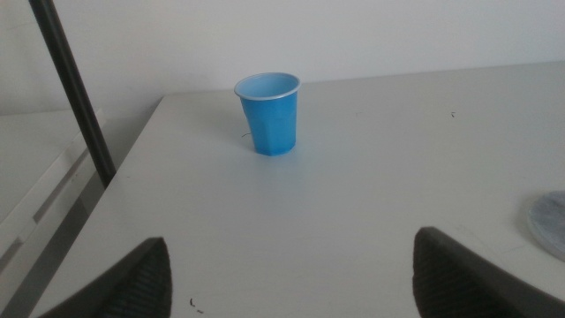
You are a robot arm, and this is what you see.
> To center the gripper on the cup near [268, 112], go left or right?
Left
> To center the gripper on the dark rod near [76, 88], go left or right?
Left
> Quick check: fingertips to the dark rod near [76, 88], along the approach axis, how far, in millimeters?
325 millimeters
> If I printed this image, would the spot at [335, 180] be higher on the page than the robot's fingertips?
Yes
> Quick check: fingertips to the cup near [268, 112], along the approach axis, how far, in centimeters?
30.5 centimeters
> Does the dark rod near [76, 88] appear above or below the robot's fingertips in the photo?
Above
